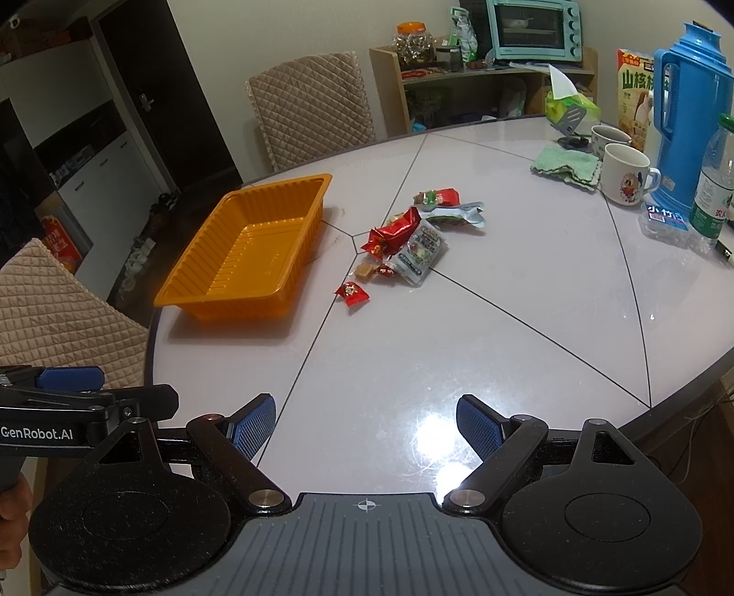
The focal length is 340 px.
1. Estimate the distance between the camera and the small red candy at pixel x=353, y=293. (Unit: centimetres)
41.4 cm
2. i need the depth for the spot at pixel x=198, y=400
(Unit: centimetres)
38.1 cm
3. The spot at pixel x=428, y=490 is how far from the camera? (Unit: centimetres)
26.9 cm
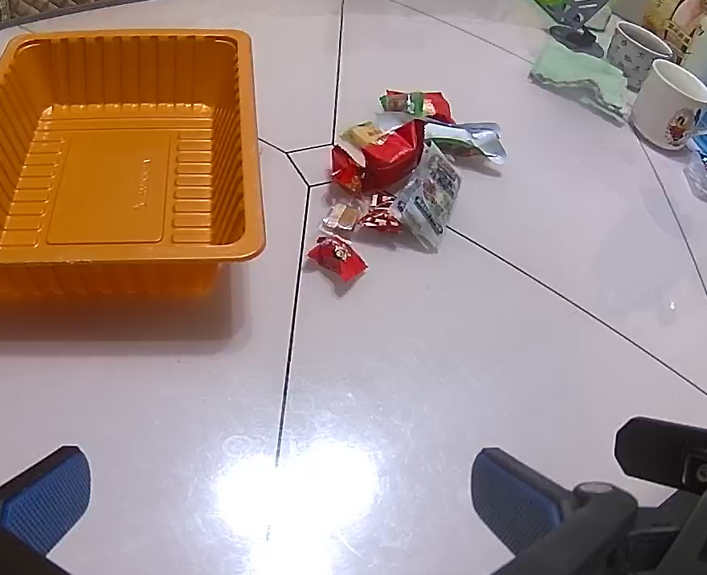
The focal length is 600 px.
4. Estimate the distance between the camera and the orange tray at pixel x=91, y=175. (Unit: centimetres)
43.7 cm
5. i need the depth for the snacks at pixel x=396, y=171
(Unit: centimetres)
47.2 cm
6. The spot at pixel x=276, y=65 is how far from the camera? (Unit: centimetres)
59.0 cm
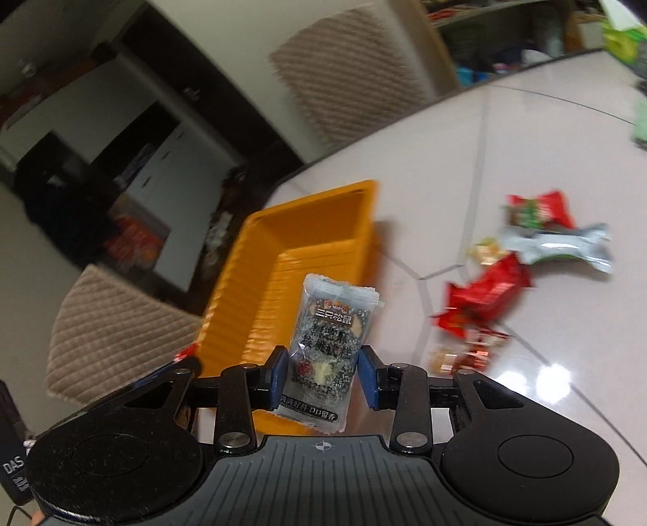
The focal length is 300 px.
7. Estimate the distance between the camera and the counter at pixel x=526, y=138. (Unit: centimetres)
30.5 cm
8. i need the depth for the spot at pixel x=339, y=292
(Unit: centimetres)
14.7 cm
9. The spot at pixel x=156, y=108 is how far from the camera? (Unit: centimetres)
225.3 cm
